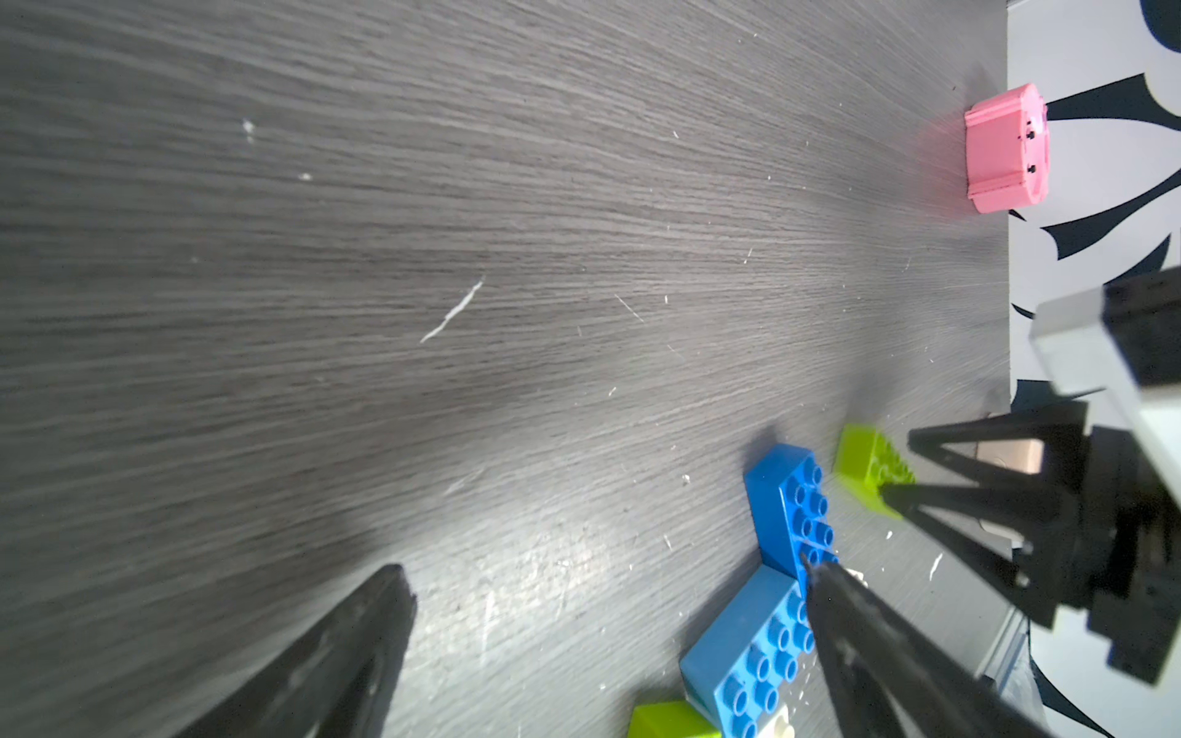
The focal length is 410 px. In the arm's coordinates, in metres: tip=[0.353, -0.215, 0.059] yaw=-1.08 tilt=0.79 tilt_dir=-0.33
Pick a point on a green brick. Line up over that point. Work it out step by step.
Green brick: at (871, 465)
Spot straight below the gripper: (524, 533)
Offset right in the picture ≈ 0.209 m
Offset up in the picture ≈ -0.004 m
Picture right, in the arm's axes = (cos(yaw), sin(yaw)) = (cos(-1.08), sin(-1.08)) = (0.471, -0.882)
Picture up, in the arm's axes = (-sin(yaw), cos(yaw)) = (0.882, 0.471)
Move = offset right * picture right + offset up * picture up = 0.209 * (0.471, -0.882) + (-0.004) * (0.882, 0.471) = (0.095, -0.186) m
Target = tip + move = (0.353, -0.215) + (0.095, -0.186) = (0.448, -0.401) m
Length of the move = sqrt(0.095^2 + (-0.186)^2) = 0.209 m
Lined up before the move (within 0.02 m)? 0.209 >= 0.02, so no
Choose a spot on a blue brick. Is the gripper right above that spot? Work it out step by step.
Blue brick: at (740, 662)
Spot straight below the gripper: (524, 533)
Offset right in the picture ≈ 0.085 m
Offset up in the picture ≈ -0.060 m
Picture right, in the arm's axes = (cos(yaw), sin(yaw)) = (cos(-1.08), sin(-1.08)) = (0.471, -0.882)
Picture up, in the arm's axes = (-sin(yaw), cos(yaw)) = (0.882, 0.471)
Move = offset right * picture right + offset up * picture up = 0.085 * (0.471, -0.882) + (-0.060) * (0.882, 0.471) = (-0.013, -0.103) m
Target = tip + move = (0.353, -0.215) + (-0.013, -0.103) = (0.340, -0.318) m
Length of the move = sqrt((-0.013)^2 + (-0.103)^2) = 0.104 m
Lined up (within 0.02 m)? 0.104 >= 0.02, so no
